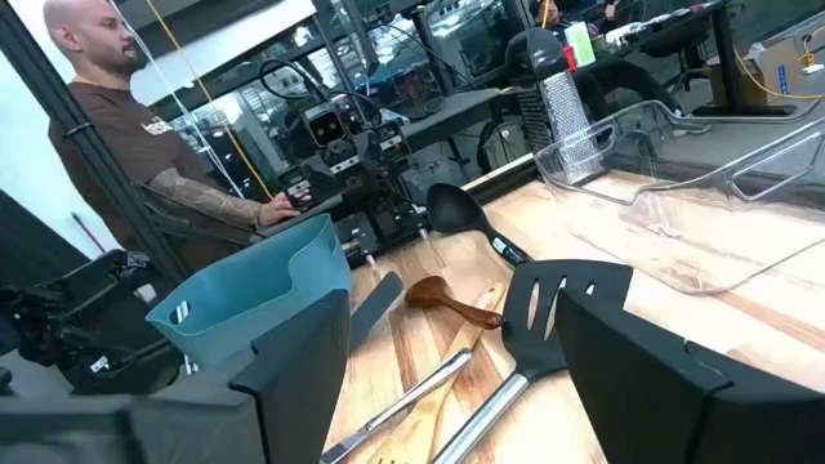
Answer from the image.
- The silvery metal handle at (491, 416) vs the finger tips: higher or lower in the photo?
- lower
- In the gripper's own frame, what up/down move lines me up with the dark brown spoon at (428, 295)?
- down 198 millimeters
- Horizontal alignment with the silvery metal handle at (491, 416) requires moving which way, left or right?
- right
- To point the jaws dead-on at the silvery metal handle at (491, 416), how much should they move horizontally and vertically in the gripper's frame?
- right 43 millimeters and down 181 millimeters
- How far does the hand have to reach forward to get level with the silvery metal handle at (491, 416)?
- 146 millimeters
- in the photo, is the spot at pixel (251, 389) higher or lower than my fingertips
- lower
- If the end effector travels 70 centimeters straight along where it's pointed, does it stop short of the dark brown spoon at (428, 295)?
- no
